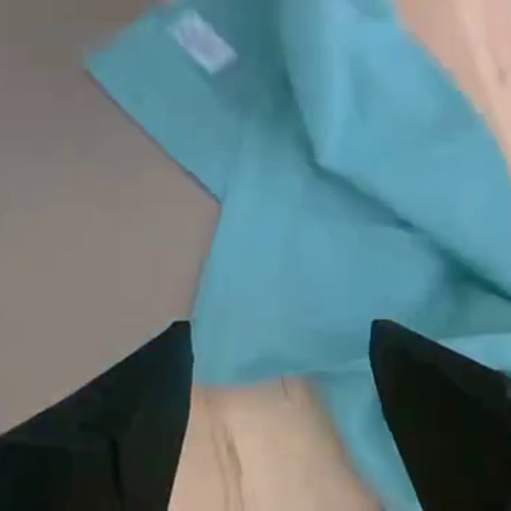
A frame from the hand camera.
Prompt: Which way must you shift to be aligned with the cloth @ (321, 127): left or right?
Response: right

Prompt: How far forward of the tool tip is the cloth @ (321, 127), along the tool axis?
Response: ~17.7cm

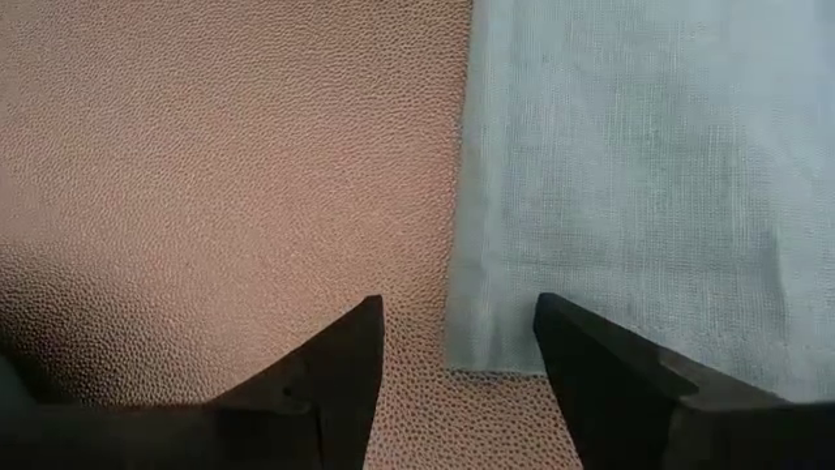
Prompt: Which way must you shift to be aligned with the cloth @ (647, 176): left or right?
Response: right

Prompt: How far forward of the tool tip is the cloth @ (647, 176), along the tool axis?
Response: ~1.6cm

